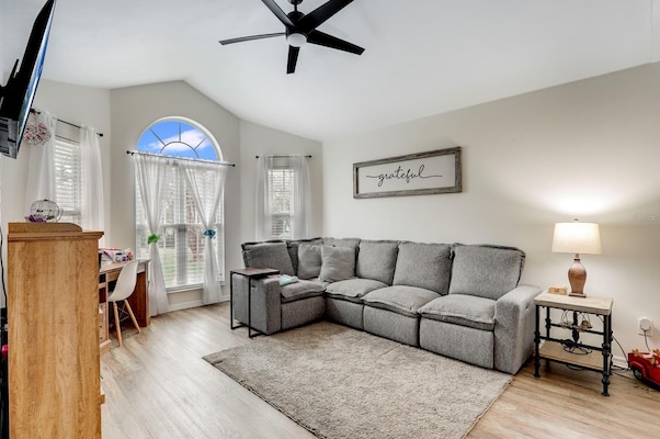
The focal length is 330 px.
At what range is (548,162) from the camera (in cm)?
326

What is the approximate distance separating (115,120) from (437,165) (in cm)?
400

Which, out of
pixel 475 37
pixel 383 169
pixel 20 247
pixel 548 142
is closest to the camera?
pixel 20 247

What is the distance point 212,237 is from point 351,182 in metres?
2.21

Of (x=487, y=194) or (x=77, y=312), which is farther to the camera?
(x=487, y=194)

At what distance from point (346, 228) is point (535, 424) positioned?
11.0 feet

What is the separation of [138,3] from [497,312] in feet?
12.2

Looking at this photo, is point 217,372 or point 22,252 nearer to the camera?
point 22,252

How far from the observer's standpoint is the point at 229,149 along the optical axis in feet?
16.5

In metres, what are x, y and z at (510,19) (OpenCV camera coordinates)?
(1.36, -1.51, 2.52)

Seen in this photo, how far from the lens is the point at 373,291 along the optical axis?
373 centimetres

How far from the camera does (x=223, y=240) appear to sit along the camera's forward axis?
496 centimetres

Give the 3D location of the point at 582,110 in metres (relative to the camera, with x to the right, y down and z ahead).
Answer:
(2.30, -0.99, 3.05)

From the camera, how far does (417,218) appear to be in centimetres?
425

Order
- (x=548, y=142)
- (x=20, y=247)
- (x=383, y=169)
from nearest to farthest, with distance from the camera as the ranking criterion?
(x=20, y=247)
(x=548, y=142)
(x=383, y=169)

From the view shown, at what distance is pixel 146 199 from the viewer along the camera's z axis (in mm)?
4177

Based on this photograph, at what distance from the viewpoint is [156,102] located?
4.32 metres

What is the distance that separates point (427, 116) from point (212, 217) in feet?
10.6

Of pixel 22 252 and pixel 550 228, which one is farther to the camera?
pixel 550 228

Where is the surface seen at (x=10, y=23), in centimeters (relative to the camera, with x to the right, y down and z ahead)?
(-227, -139, 227)

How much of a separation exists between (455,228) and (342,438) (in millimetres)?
2692

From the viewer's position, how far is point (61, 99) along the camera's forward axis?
138 inches

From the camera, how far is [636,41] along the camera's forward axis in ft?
8.37
